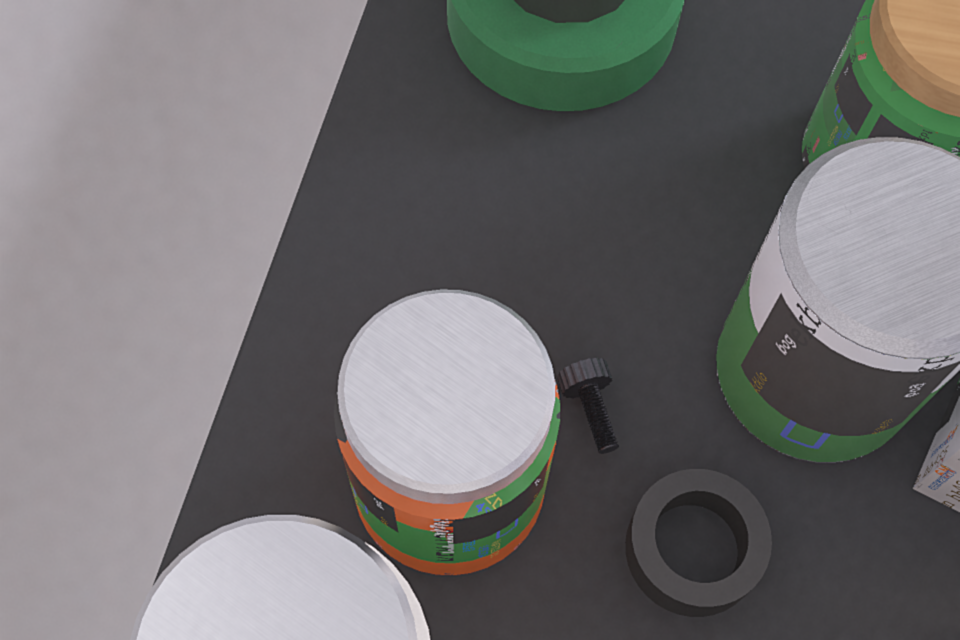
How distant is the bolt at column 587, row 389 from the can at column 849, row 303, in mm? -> 119mm
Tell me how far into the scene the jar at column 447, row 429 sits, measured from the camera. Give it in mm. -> 357mm
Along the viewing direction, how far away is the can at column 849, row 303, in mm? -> 365mm
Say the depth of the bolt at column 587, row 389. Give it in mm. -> 457mm
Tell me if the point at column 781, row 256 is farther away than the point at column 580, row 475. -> No
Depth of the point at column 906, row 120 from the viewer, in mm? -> 427mm
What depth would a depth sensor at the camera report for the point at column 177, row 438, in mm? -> 1012mm
